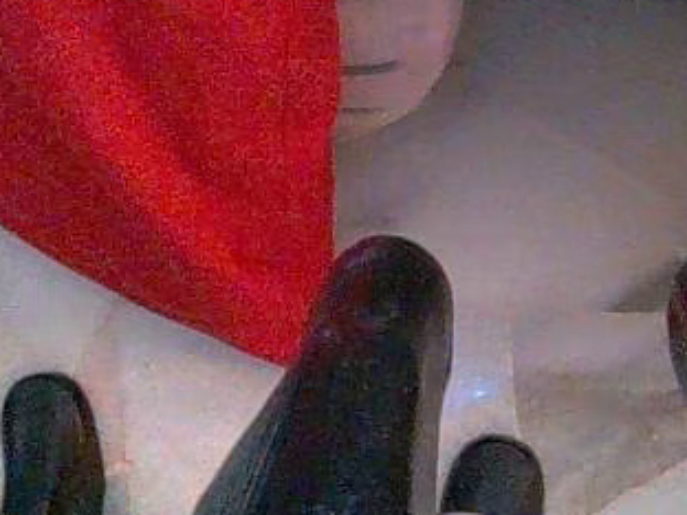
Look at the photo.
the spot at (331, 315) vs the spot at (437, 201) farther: The spot at (437, 201).
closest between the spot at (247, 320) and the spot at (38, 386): The spot at (247, 320).
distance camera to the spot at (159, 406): 27 inches.
